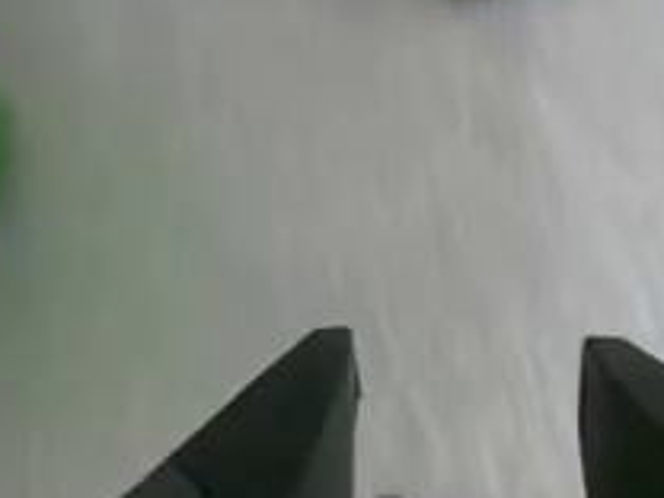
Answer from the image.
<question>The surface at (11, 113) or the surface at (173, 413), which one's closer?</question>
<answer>surface at (173, 413)</answer>
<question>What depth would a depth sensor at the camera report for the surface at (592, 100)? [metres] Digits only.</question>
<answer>0.358</answer>
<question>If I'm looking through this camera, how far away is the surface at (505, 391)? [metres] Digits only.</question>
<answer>0.341</answer>
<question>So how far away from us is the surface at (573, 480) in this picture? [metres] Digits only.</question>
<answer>0.323</answer>
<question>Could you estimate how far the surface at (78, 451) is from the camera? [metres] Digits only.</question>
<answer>0.402</answer>
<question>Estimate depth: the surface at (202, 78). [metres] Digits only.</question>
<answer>0.435</answer>
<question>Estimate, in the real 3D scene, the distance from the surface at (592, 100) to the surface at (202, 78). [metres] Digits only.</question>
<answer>0.165</answer>
